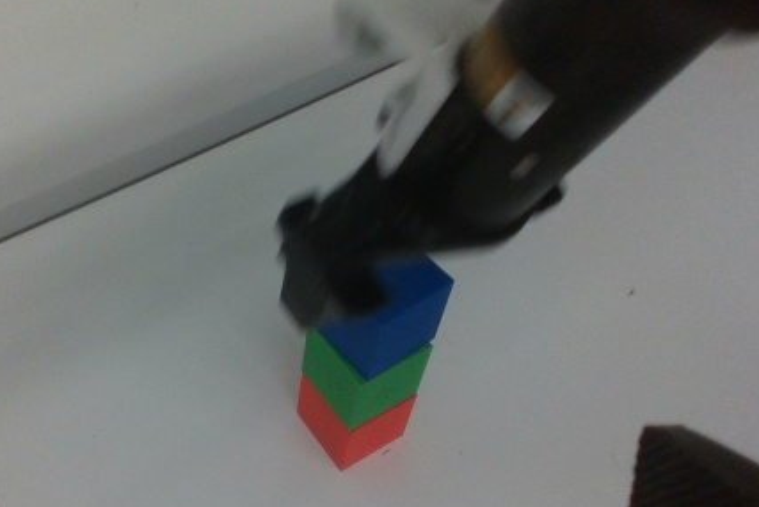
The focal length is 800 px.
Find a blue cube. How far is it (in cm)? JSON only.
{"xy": [377, 338], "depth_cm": 39.1}
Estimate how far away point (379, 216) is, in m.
0.308
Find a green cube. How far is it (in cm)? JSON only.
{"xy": [358, 395], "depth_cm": 42.8}
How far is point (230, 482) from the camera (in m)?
0.491
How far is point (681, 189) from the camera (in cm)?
67.1
